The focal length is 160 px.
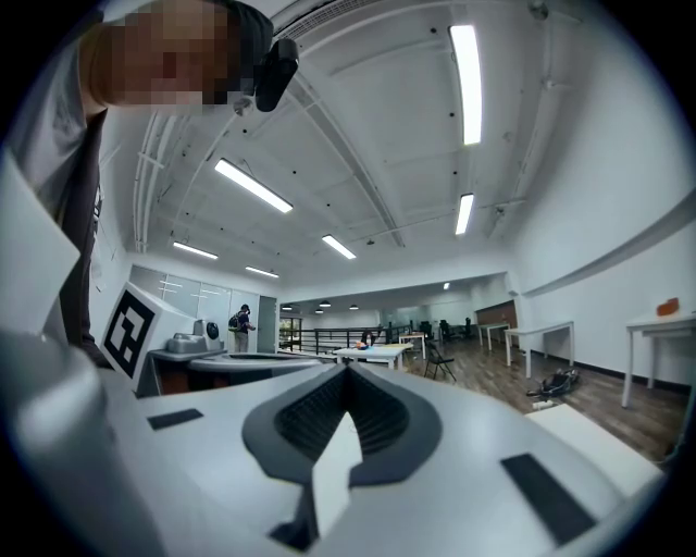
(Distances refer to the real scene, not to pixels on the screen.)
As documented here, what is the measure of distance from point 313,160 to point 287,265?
15.296 feet

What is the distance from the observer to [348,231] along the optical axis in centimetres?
426.5

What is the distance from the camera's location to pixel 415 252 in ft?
14.878

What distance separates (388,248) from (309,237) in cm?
240.3

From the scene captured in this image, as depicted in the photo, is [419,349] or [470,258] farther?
[419,349]

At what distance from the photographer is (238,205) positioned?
3.013 m

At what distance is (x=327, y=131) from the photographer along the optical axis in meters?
1.637

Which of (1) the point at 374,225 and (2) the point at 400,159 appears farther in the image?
(1) the point at 374,225

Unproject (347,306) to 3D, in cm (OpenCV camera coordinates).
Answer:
(-8.8, 82.4, 572.0)

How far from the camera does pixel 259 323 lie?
17.610 feet

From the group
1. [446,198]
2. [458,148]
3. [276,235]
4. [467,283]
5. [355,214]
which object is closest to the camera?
[458,148]

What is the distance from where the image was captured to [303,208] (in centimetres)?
335.5

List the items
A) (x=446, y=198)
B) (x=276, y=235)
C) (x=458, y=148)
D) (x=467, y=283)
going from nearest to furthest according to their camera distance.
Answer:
1. (x=458, y=148)
2. (x=446, y=198)
3. (x=276, y=235)
4. (x=467, y=283)

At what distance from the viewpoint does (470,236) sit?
12.735 ft

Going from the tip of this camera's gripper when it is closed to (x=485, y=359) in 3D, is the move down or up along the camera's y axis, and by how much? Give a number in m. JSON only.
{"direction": "down", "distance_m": 1.786}

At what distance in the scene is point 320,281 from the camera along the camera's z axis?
5.762 m

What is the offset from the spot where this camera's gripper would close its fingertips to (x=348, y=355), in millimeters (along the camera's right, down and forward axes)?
(-12, 920, 1997)

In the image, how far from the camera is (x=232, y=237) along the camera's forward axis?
4.122 m

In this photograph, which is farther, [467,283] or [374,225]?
[467,283]

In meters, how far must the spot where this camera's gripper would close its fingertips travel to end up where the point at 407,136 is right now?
2.761

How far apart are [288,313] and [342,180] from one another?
4.718m

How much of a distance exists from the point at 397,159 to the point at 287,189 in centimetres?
204.8

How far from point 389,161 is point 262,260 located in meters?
5.402

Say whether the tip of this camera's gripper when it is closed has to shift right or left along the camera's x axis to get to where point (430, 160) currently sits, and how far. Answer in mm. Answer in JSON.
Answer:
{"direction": "right", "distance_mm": 1265}

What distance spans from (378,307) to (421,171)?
4202 mm

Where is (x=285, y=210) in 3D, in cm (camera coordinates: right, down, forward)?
(-97.3, -109.3, 226.9)

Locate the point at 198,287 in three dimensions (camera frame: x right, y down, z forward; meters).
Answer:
(-4.491, 0.145, 3.853)
